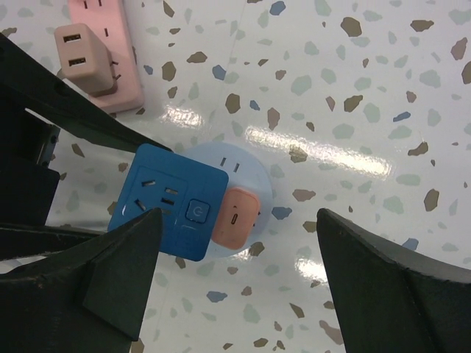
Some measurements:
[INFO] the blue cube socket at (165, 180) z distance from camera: 0.17 meters
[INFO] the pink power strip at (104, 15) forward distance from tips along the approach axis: 0.20 meters
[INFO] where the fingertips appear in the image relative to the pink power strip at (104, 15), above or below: below
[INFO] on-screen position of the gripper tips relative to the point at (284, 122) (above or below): below
